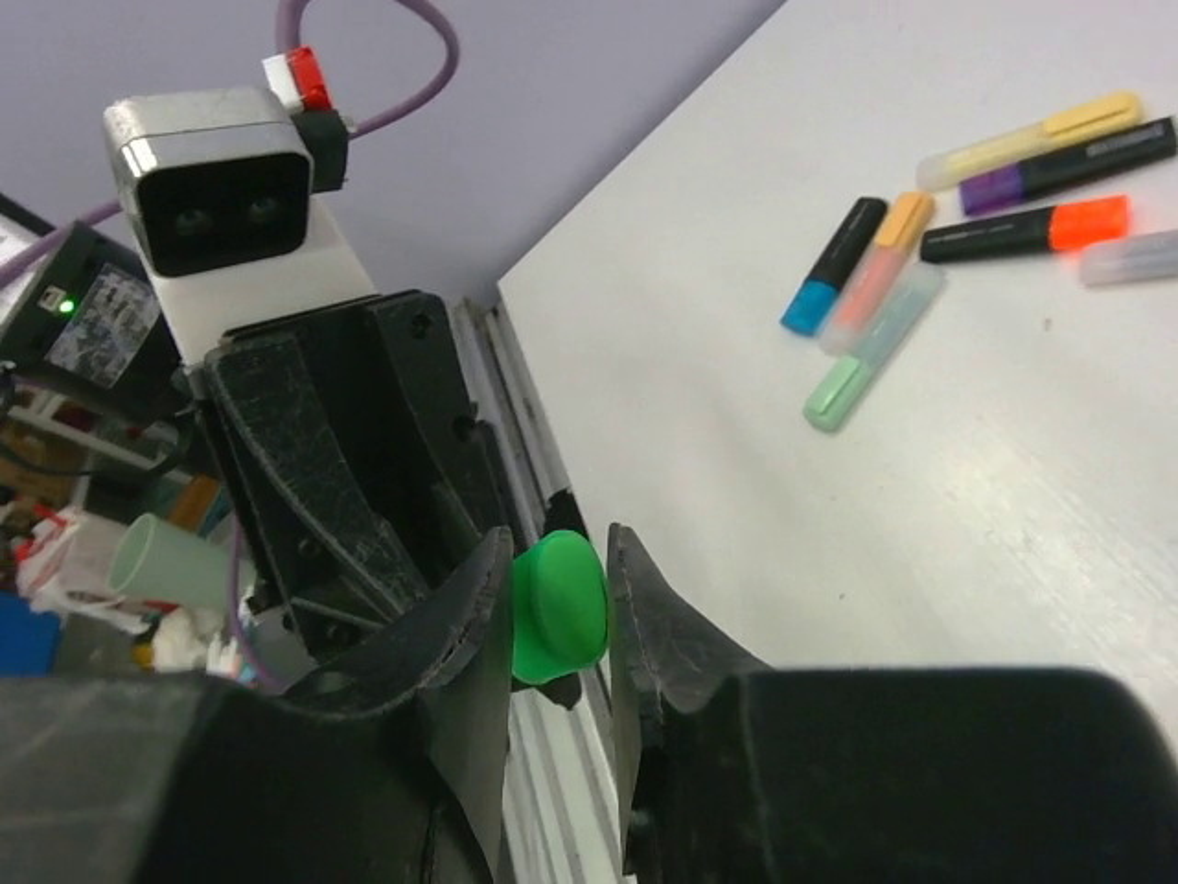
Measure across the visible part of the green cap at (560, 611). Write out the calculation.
Actual size ≈ 2.6 cm
Edge pixels: (560, 531), (560, 674)
Apparent size = 674 − 531 = 143 px
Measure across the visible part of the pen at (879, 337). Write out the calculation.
Actual size ≈ 11.8 cm
Edge pixels: (814, 426), (932, 266)
Apparent size = √((932 − 814)² + (426 − 266)²) = 199 px
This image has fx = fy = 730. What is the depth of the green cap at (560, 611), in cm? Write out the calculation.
Depth = focal length × actual size / apparent size = 730 × 2.6 / 143 = 13.3 cm
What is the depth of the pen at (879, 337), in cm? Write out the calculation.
Depth = focal length × actual size / apparent size = 730 × 11.8 / 199 = 43.3 cm
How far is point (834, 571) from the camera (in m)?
0.401
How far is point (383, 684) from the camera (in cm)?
7.2
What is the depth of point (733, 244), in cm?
56.2
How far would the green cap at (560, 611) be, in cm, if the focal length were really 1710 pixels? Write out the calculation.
Depth = focal length × actual size / apparent size = 1710 × 2.6 / 143 = 31.1 cm
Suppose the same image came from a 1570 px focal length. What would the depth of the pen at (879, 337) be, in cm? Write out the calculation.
Depth = focal length × actual size / apparent size = 1570 × 11.8 / 199 = 93.1 cm
